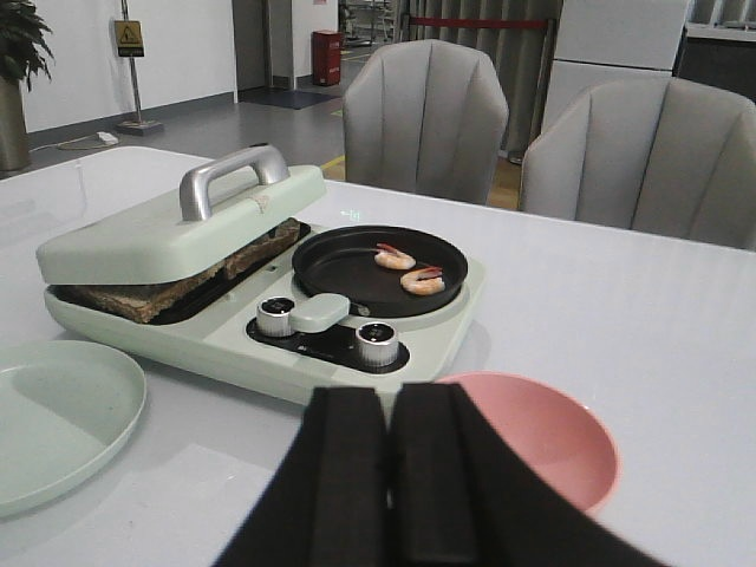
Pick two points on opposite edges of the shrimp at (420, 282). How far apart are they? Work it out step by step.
Real size: about 3.7 cm
Edge pixels: (402, 287), (440, 278)
Size in the image = sqrt((440 - 402)^2 + (287 - 278)^2) = 39 px
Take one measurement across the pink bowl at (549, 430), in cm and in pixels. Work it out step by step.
Real size: about 11.1 cm
Edge pixels: (485, 371), (612, 487)
Size in the image = sqrt((612 - 485)^2 + (487 - 371)^2) = 172 px
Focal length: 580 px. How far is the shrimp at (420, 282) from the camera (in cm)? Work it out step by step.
Distance from the camera = focal length * real size / size in the image = 580 * 3.7 / 39 = 55.0 cm
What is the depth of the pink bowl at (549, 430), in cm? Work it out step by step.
Distance from the camera = focal length * real size / size in the image = 580 * 11.1 / 172 = 37.4 cm
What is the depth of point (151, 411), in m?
0.456
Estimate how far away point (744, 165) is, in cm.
109.8
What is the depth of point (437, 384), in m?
0.110
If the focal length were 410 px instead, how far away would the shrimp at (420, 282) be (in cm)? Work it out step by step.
Distance from the camera = focal length * real size / size in the image = 410 * 3.7 / 39 = 38.9 cm
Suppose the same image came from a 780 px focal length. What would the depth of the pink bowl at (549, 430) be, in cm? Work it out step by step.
Distance from the camera = focal length * real size / size in the image = 780 * 11.1 / 172 = 50.3 cm
